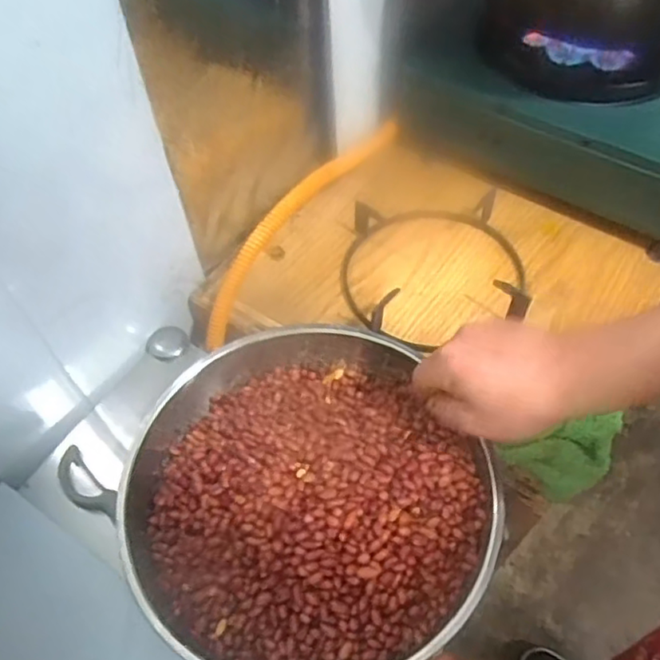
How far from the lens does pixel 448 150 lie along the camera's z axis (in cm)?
72.6

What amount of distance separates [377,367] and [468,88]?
0.317m

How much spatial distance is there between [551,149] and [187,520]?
0.505 m

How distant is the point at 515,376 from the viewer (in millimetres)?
392

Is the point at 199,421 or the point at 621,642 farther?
the point at 621,642

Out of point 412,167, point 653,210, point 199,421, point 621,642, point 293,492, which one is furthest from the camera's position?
point 621,642

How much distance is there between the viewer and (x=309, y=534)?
1.419 ft

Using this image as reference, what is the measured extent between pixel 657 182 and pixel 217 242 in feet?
1.445

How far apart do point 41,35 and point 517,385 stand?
0.377m

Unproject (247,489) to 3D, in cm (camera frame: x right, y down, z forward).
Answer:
(-6.1, 11.8, 45.4)

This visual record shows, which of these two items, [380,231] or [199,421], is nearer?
[199,421]

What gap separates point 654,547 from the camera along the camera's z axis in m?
1.296

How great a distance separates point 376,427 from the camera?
496 millimetres

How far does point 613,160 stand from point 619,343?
1.100ft

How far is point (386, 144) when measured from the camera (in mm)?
739

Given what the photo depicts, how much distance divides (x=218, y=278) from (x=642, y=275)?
1.466ft

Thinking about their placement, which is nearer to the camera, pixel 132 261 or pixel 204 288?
pixel 132 261

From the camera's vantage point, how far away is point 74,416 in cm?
58.4

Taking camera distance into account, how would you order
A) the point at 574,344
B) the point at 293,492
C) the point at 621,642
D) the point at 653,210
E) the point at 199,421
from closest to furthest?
the point at 574,344, the point at 293,492, the point at 199,421, the point at 653,210, the point at 621,642

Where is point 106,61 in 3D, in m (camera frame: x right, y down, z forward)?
(-0.157, -0.188, 0.446)

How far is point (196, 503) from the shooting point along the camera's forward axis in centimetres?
46.3

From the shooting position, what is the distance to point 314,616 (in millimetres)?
414

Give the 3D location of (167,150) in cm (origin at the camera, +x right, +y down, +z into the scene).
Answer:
(-13.7, -15.1, 53.5)
